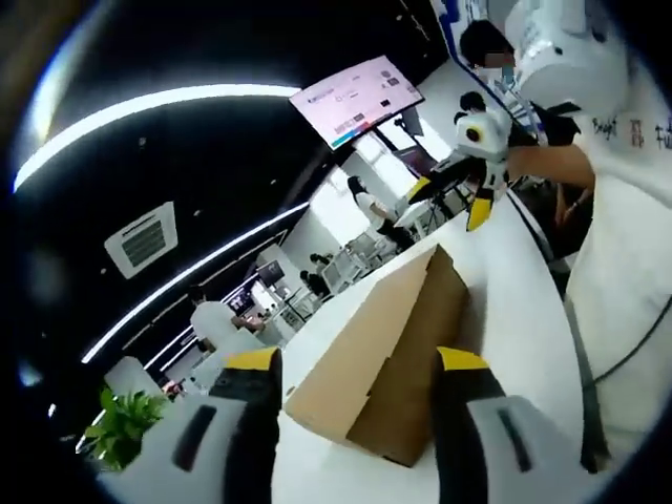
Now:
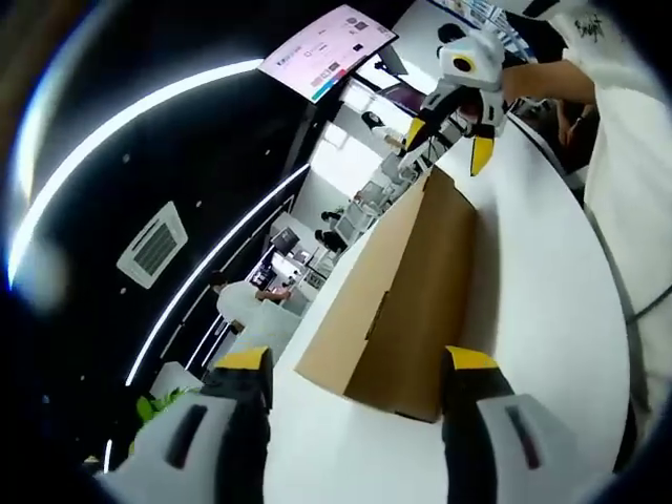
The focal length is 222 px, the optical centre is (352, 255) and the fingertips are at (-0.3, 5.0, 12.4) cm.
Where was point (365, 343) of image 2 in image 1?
[366, 399]
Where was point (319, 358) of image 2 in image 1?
[311, 402]
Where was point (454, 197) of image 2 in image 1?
[451, 277]
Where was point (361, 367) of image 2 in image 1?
[359, 419]
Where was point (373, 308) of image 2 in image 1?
[373, 369]
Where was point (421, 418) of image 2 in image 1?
[404, 462]
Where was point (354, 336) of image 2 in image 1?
[353, 389]
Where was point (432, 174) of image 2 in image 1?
[435, 254]
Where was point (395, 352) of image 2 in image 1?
[389, 404]
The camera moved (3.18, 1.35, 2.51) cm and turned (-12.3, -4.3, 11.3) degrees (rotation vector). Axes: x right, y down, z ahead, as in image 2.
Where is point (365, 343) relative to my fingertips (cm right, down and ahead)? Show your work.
Match in image 1: (366, 399)
Lens distortion: too large to triangulate
Depth: about 13.8 cm
Right of the camera: about 0.9 cm
Down from the camera: about 5.8 cm
Offset = (right, down, depth) - fingertips = (0.9, 5.8, 13.8) - (-0.3, 5.0, 12.4) = (1.2, 0.8, 1.4) cm
Between the fingers? maybe
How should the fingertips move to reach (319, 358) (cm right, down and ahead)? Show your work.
Match in image 1: (311, 402)
Lens distortion: large, but it has little effect on this depth
Corrected for the turn = (311, 402) rotated by (12.3, 4.3, -11.3) degrees = (353, 344)
Shift in x = 353 - 319 = 34 px
Pixels from centre = 353 - 352 = 1 px
Depth = (focal length * move right - pixels from centre * move ahead) / shift = (222 * 3.18 - 1 * 2.51) / 34 = (705.96 - 2.51) / 34 = 703.45 / 34 = 20.7 cm
Right of the camera: about -3.3 cm
Down from the camera: about 10.5 cm
Offset = (right, down, depth) - fingertips = (-3.3, 10.5, 20.7) - (-0.3, 5.0, 12.4) = (-3.0, 5.5, 8.3) cm
Between the fingers? no
